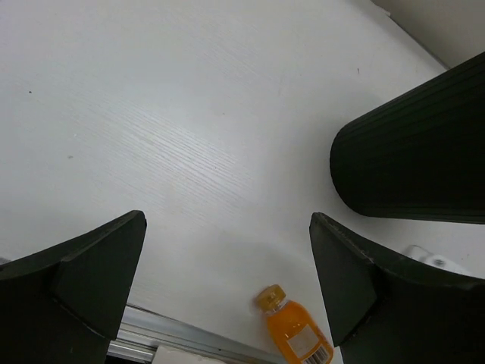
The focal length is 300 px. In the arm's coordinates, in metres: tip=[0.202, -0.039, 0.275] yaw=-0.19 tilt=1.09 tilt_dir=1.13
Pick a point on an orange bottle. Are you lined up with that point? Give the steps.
Orange bottle: at (295, 333)
Where the gripper would land if lowered straight down: (147, 224)
Offset right in the picture ≈ 0.186 m
Offset up in the picture ≈ -0.140 m
Picture right, in the arm's axes = (cos(yaw), sin(yaw)) = (cos(-0.19), sin(-0.19)) = (0.982, -0.189)
Picture up, in the arm's axes = (-sin(yaw), cos(yaw)) = (0.189, 0.982)
Move = offset right × picture right + offset up × picture up = 0.186 × (0.982, -0.189) + (-0.140) × (0.189, 0.982) = (0.156, -0.173) m
New position = tip + move = (0.202, -0.039) + (0.156, -0.173) = (0.358, -0.212) m
Length of the move = √(0.156² + (-0.173)²) = 0.233 m
Lined up (within 0.02 m)? 0.233 ≥ 0.02, so no
